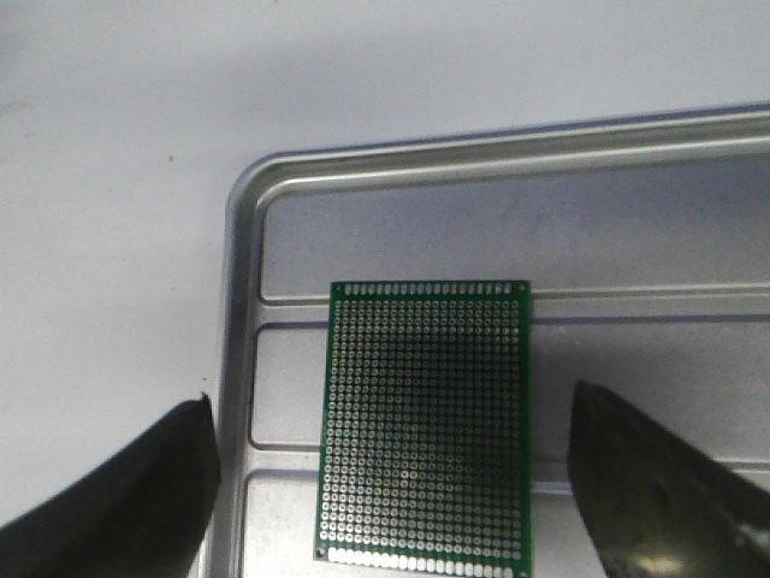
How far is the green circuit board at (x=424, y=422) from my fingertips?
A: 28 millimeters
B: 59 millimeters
B: 59 millimeters
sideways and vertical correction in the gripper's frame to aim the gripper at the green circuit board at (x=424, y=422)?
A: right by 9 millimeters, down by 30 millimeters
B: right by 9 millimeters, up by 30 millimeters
A: right by 9 millimeters, down by 30 millimeters
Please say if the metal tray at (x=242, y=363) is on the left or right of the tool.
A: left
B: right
A: left
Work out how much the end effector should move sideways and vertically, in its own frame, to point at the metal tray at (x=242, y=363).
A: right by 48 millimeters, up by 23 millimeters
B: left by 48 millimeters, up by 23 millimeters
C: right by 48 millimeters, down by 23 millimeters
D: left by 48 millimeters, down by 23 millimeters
D: left by 48 millimeters, down by 23 millimeters
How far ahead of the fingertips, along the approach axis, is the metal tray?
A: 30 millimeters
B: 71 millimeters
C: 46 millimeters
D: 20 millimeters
B: 71 millimeters
